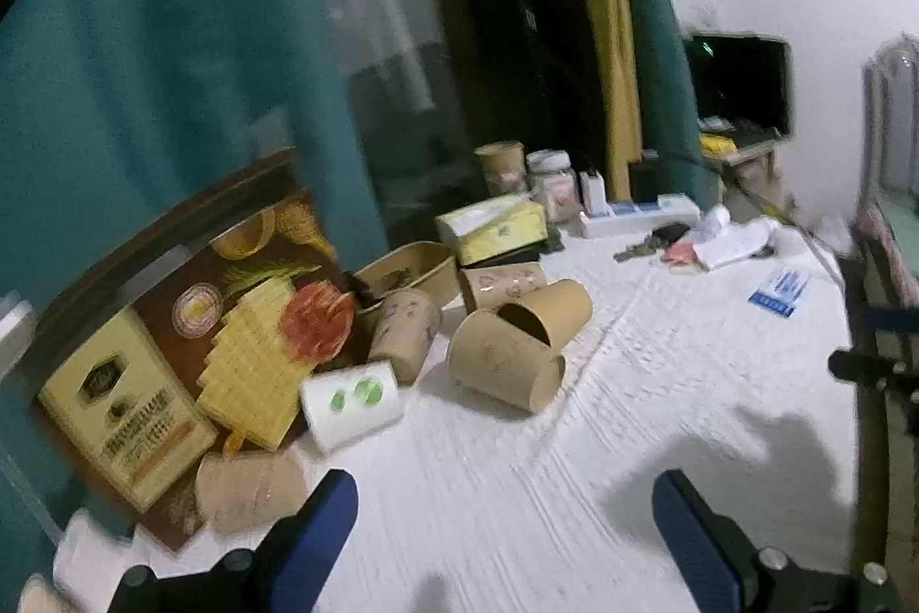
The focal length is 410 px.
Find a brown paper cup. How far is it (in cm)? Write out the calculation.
Position in the image: (498, 360)
Endpoints: (454, 334), (553, 396)
Size in pixels = sqrt((553 - 454)^2 + (396 - 334)^2) = 117 px
True size ≈ 10.0 cm
Depth = focal length * true size / size in pixels = 410 * 10.0 / 117 = 35.0 cm
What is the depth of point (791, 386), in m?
0.295
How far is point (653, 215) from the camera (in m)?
0.554
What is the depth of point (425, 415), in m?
0.364
